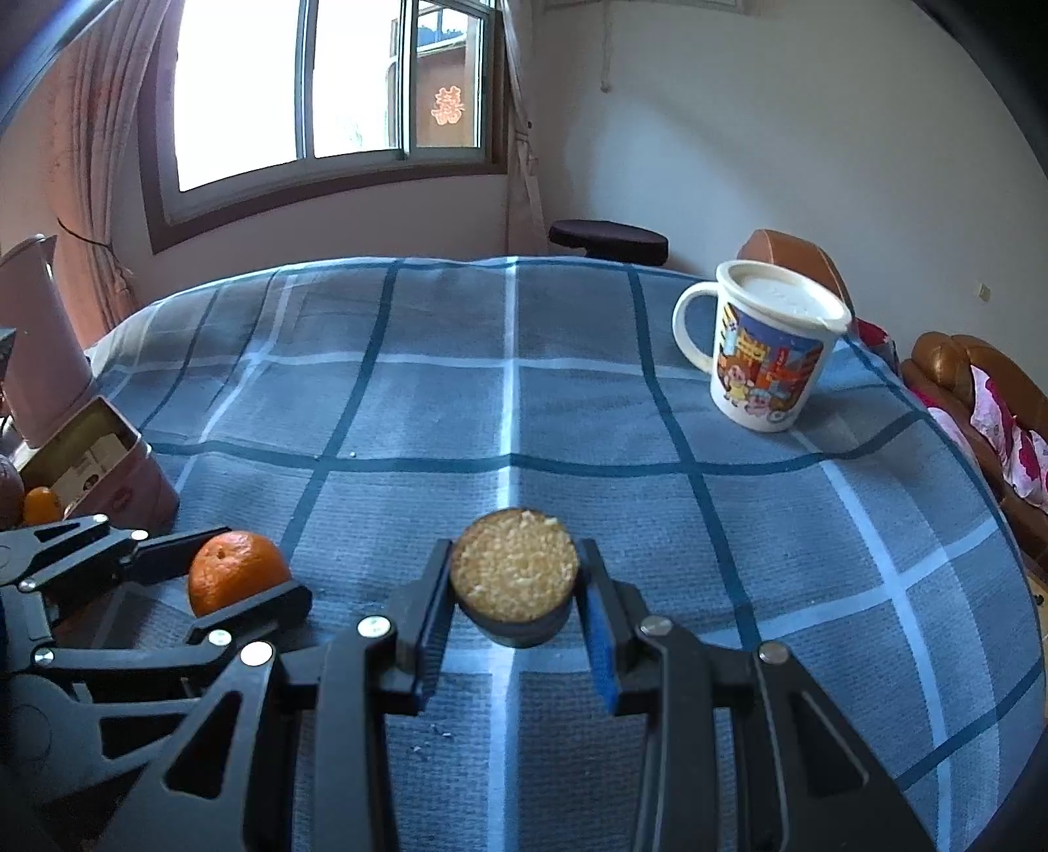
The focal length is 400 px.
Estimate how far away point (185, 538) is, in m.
0.12
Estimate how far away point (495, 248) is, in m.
2.14
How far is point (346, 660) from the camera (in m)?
0.07
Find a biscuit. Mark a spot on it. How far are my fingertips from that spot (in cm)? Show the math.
Where the fingertips would meet: at (515, 559), depth ≈ 12.9 cm
Biscuit: at (515, 564), depth ≈ 10.0 cm
Forward = object depth - fingertip depth = 10.0 - 12.9 = -2.9 cm
Right of the fingertips ≈ 0.0 cm
Down from the fingertips ≈ -0.7 cm
Distance = √(forward² + right² + down²) = √((-2.9)² + 0.0² + (-0.7)²) = 3.0 cm
